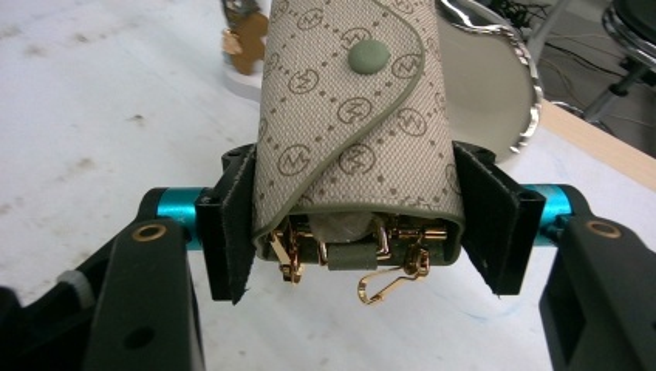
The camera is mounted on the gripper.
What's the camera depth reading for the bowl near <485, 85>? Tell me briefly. Looks like 0.192 m.
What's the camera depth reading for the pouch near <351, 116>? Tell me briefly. Looks like 0.089 m.
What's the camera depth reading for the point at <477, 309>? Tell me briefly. Looks like 0.209 m.
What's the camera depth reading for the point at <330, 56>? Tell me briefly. Looks like 0.096 m.
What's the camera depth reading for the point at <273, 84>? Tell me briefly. Looks like 0.098 m.
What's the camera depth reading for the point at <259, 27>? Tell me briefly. Looks like 0.248 m.
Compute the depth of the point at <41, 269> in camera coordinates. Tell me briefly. Maybe 0.190 m.
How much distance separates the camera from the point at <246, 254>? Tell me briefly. Roughly 0.090 m from the viewpoint.
